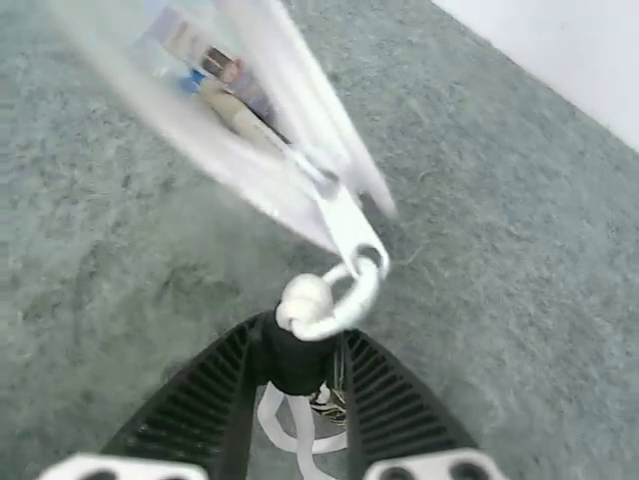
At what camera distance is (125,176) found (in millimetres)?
274

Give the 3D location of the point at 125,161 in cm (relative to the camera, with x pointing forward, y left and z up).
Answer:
(27.9, 12.6, 4.9)

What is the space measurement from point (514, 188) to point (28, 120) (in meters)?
0.331

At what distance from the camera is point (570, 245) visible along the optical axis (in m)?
0.312

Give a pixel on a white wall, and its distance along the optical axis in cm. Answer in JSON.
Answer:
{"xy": [569, 49], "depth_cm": 36.9}

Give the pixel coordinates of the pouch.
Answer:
(224, 95)

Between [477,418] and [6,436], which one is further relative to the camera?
[477,418]

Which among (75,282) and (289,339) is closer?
(289,339)

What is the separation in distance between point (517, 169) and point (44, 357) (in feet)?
1.077

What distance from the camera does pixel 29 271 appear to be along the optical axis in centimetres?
23.3

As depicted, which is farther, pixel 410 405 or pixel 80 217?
pixel 80 217

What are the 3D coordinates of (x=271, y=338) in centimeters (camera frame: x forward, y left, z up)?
(11.5, 1.5, -2.5)

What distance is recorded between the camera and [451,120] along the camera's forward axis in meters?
0.359

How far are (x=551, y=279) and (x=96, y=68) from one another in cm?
33.4

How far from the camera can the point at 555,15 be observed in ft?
1.183

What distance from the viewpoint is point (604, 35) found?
34.5 cm

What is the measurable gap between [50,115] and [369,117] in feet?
0.706

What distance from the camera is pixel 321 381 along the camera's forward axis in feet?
0.397

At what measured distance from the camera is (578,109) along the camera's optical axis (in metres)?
0.390
